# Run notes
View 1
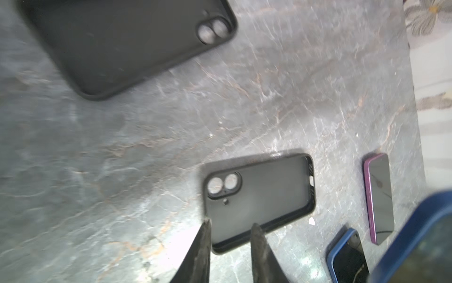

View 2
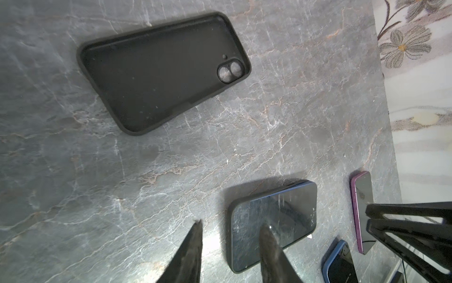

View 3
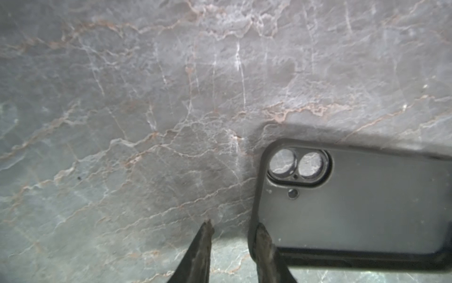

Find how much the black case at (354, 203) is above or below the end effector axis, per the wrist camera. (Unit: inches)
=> up by 0.4 inches
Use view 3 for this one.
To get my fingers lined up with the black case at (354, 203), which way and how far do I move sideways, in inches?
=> right by 3.1 inches
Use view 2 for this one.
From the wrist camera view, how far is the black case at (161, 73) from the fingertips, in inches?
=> approximately 5.4 inches
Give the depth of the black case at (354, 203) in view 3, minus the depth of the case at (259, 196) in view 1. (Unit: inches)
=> -3.3 inches
